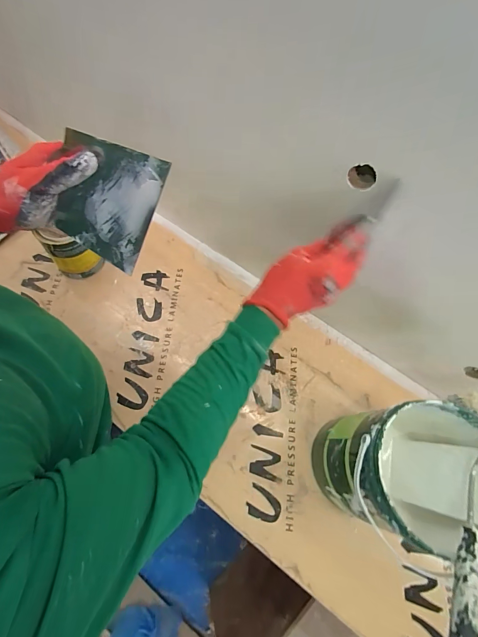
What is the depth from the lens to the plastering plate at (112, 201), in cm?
32.8
